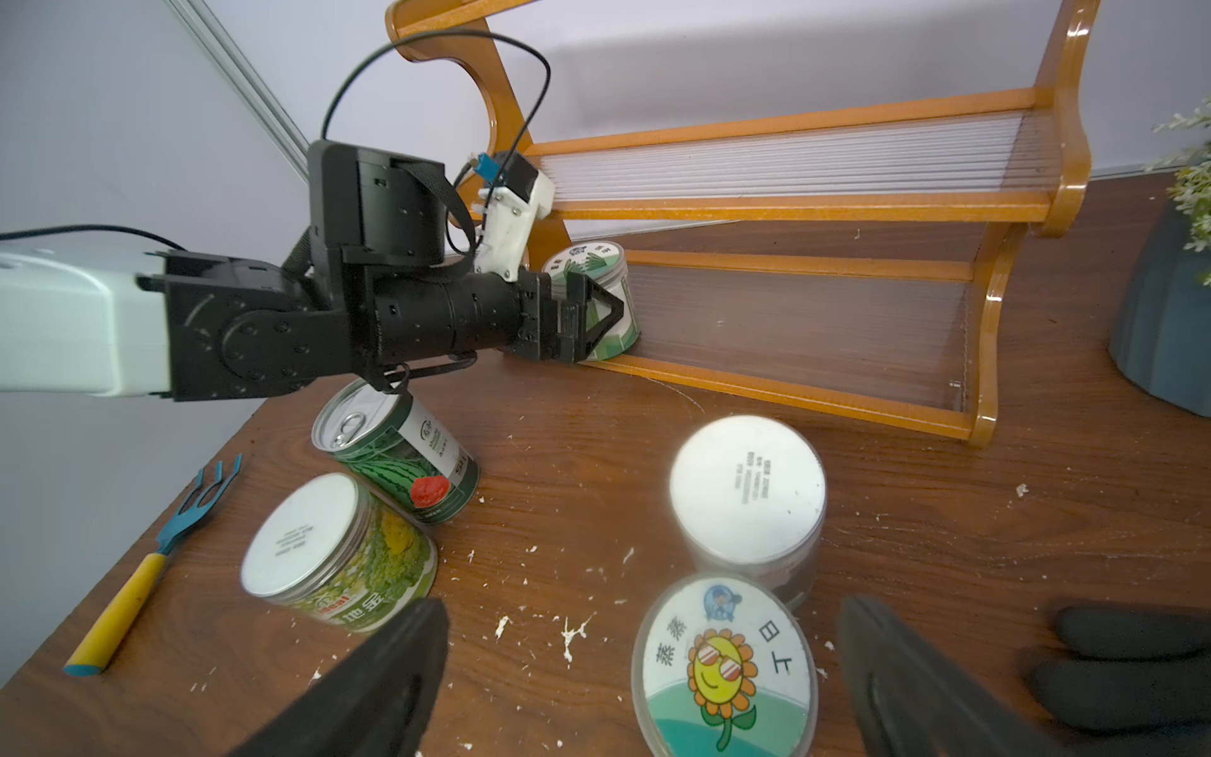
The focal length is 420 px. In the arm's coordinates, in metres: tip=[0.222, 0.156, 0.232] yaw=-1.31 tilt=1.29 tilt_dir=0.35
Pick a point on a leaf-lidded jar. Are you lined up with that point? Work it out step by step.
Leaf-lidded jar: at (586, 258)
Going straight down, the gripper lands at: (713, 736)
Error right in the image ≈ -0.067 m
Error up in the image ≈ 0.349 m
Image right, in the arm's axes = (cos(yaw), sin(yaw)) = (cos(-1.31), sin(-1.31)) = (0.258, -0.966)
Image up, in the arm's axes = (-sin(yaw), cos(yaw)) = (0.966, 0.258)
Move = error right · image right + error up · image up = -0.067 · (0.258, -0.966) + 0.349 · (0.966, 0.258) = (0.320, 0.155) m
Goal = tip + move = (0.222, 0.156) + (0.320, 0.155) = (0.542, 0.311) m
Length of the move = √(0.320² + 0.155²) = 0.356 m
Lined up (within 0.02 m)? 0.356 ≥ 0.02, so no
